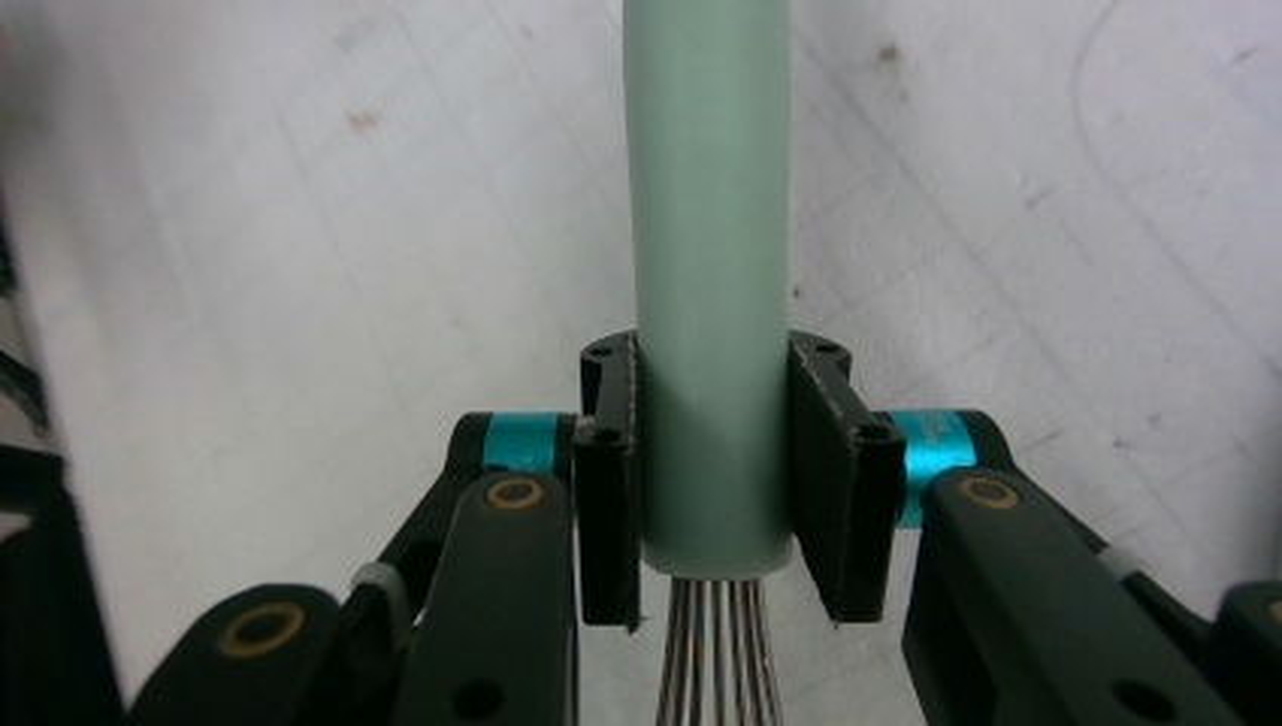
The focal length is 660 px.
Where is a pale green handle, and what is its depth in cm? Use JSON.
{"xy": [706, 46], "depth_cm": 8.4}
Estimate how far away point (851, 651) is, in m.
0.12
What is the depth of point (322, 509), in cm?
17.1
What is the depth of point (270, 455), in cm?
17.9
